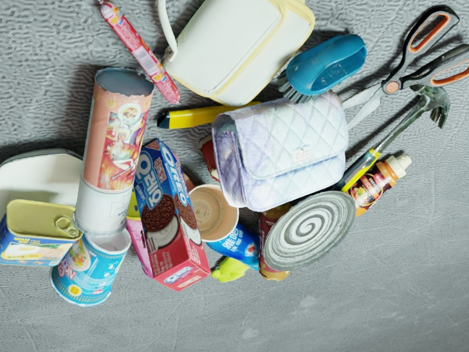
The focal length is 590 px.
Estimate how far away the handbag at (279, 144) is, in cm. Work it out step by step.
Edge pixels: (217, 168), (348, 135)
Actual span parallel to the image plane ≈ 18.1 cm
Span in the image = √((348 - 217)² + (168 - 135)²) = 135 px
Depth = focal length × actual span / span in the image = 590 × 18.1 / 135 = 79.1 cm
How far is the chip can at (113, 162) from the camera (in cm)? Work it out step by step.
Edge pixels: (126, 68), (102, 236)
Actual span parallel to the image plane ≈ 21.0 cm
Span in the image = √((126 - 102)² + (236 - 68)²) = 170 px
Depth = focal length × actual span / span in the image = 590 × 21.0 / 170 = 72.9 cm
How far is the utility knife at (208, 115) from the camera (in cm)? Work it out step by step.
Edge pixels: (161, 113), (260, 102)
Actual span parallel to the image plane ≈ 13.6 cm
Span in the image = √((260 - 161)² + (113 - 102)²) = 100 px
Depth = focal length × actual span / span in the image = 590 × 13.6 / 100 = 80.2 cm
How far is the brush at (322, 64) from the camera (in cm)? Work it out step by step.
Edge pixels: (278, 89), (366, 46)
Actual span parallel to the image plane ≈ 11.9 cm
Span in the image = √((366 - 278)² + (89 - 46)²) = 98 px
Depth = focal length × actual span / span in the image = 590 × 11.9 / 98 = 71.6 cm
